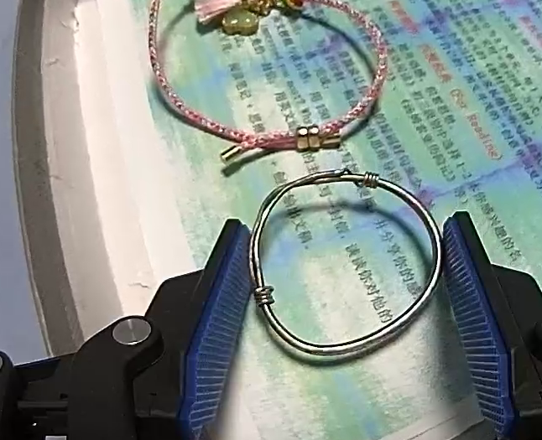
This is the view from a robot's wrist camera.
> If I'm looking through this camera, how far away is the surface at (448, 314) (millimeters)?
122 mm
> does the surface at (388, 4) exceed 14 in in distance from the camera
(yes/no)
no
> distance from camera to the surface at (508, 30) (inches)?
6.5 in
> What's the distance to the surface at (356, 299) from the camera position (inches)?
5.0 in
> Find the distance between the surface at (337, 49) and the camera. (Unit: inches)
6.4 in
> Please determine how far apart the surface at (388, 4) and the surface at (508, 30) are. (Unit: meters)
0.046 m
